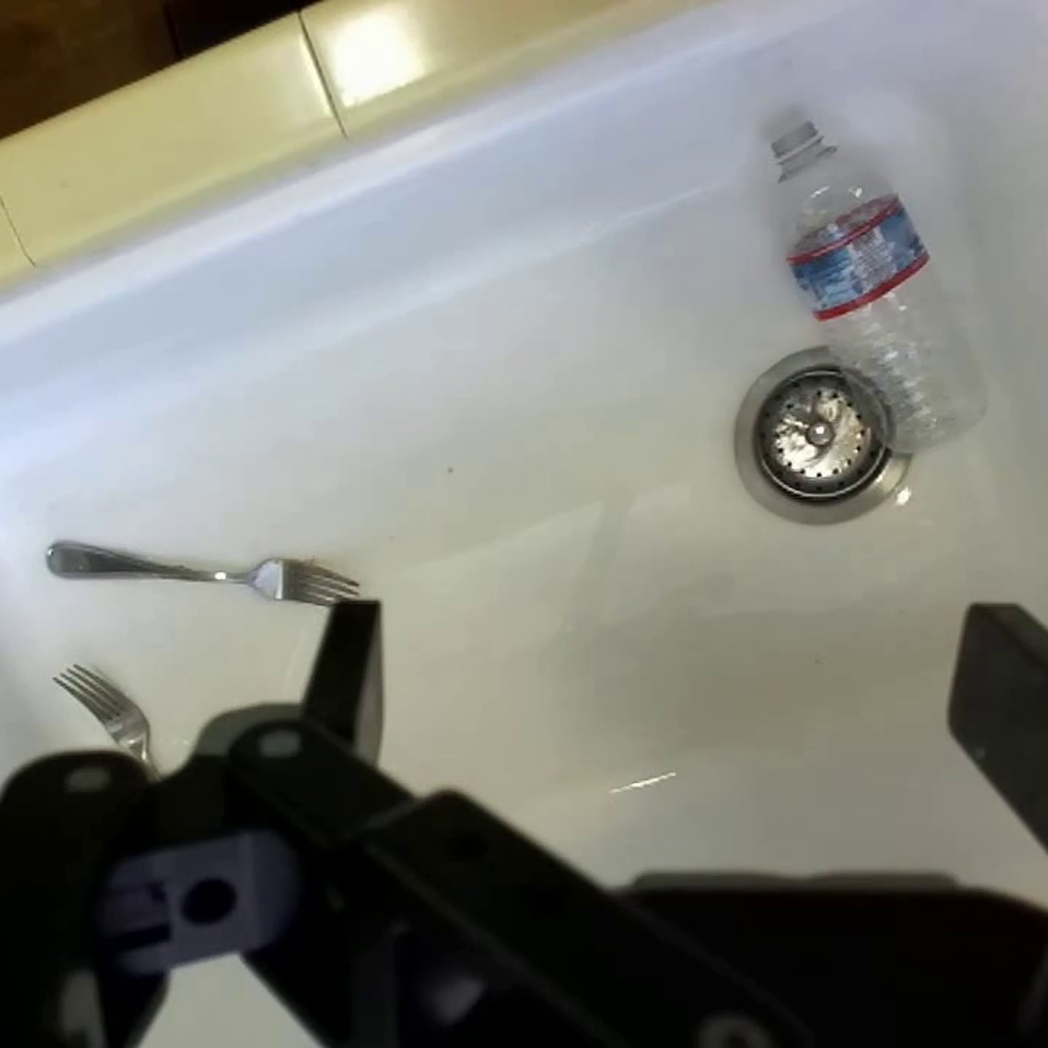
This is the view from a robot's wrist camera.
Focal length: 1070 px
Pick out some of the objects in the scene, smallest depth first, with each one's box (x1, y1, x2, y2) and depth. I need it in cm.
clear plastic bottle: [771, 114, 985, 453], 58.9 cm
metal sink strainer: [735, 348, 908, 524], 67.2 cm
metal fork: [47, 541, 360, 606], 70.1 cm
metal fork: [54, 664, 157, 779], 73.3 cm

